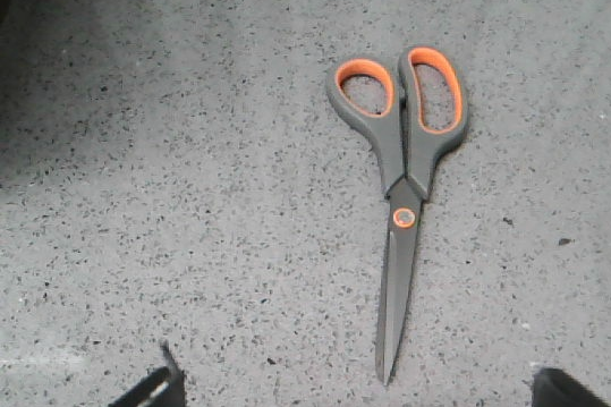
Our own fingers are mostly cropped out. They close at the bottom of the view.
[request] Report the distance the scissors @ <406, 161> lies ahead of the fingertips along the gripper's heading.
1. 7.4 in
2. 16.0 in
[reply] 1. 7.4 in
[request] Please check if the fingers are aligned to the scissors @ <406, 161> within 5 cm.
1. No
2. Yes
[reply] 2. Yes
